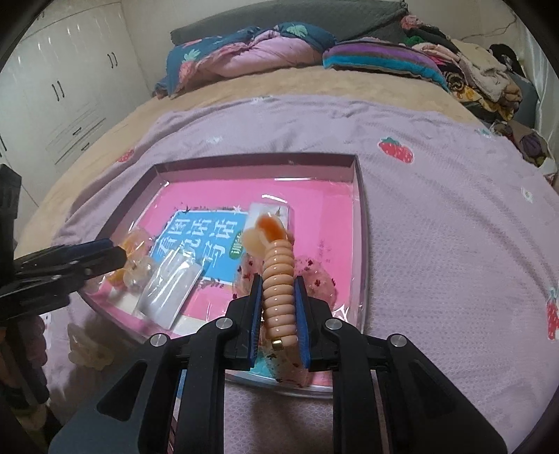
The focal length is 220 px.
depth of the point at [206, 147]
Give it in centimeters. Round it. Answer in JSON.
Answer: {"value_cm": 35}
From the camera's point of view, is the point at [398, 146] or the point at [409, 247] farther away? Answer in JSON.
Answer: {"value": "point at [398, 146]"}
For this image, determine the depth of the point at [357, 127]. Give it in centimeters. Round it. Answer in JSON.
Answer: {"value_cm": 32}
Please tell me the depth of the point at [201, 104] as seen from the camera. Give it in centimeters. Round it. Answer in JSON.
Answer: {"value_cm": 66}
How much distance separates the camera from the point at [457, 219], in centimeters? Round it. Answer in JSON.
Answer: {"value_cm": 17}
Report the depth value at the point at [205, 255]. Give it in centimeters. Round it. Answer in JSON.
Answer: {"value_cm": 20}
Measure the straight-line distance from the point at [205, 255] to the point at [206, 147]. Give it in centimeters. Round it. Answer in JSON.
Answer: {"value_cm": 23}
